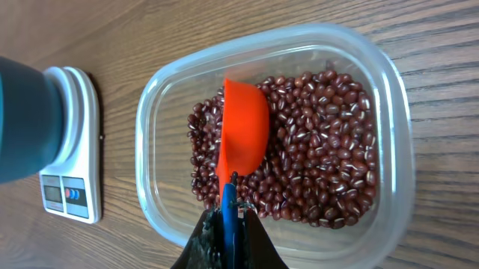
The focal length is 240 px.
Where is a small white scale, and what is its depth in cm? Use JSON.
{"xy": [70, 175], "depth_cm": 33.6}
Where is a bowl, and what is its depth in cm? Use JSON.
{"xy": [293, 49], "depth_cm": 11.9}
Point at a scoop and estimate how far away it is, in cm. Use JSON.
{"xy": [245, 129], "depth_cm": 14.3}
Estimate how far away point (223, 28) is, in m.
0.228
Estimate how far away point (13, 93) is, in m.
0.258
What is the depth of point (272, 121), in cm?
16.2
